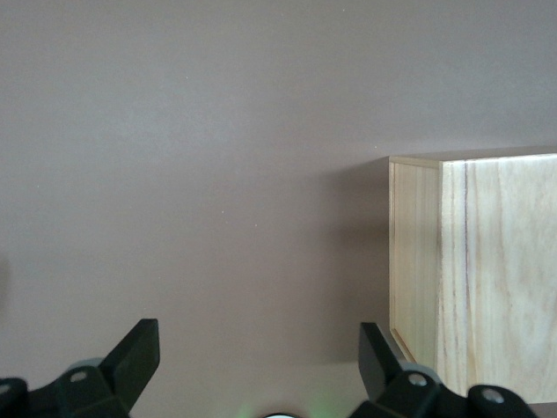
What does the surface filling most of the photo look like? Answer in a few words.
Plain, smooth and greyish
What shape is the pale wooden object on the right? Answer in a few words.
Boxy, with flat sides
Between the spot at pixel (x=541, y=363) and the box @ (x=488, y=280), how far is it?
14.7 cm
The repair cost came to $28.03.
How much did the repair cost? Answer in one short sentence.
The repair cost $28.03.
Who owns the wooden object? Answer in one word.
Unknown
